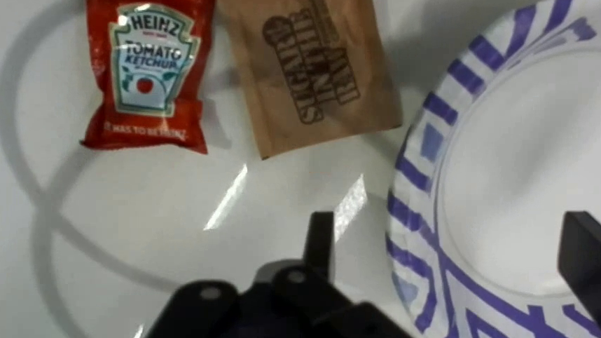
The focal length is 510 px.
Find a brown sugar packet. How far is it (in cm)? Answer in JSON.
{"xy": [308, 50], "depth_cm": 16.3}
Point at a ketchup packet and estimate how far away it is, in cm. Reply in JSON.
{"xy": [151, 47], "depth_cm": 16.2}
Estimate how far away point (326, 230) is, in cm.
14.4
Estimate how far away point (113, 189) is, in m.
0.18
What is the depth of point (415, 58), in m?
0.18
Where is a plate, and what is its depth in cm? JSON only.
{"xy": [571, 166], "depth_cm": 20.2}
